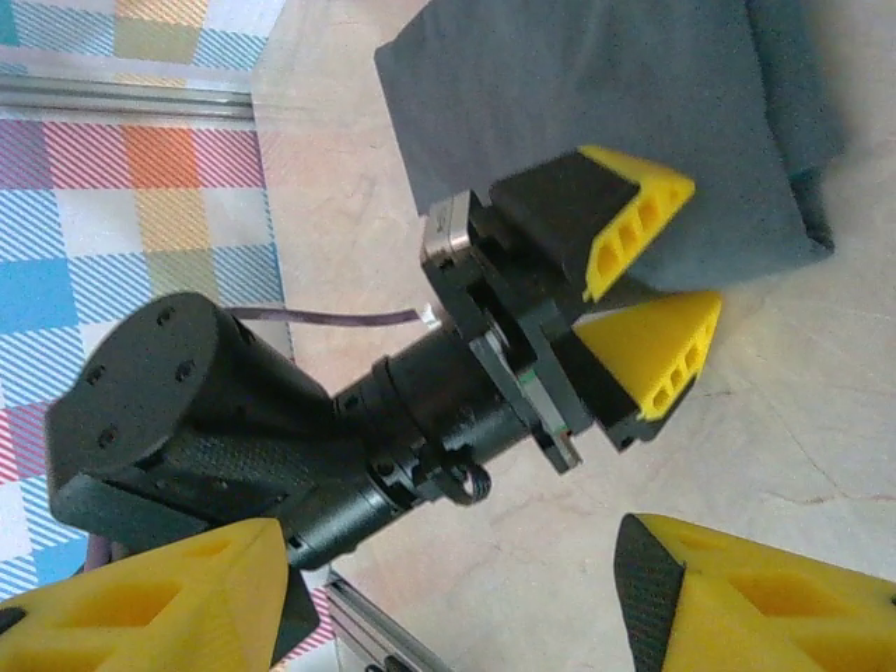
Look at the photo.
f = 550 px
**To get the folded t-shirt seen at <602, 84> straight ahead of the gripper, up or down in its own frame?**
Up.

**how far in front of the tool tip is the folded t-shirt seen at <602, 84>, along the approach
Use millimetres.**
Around 220mm.

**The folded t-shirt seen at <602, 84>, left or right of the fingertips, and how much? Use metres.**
Right: 0.074m.

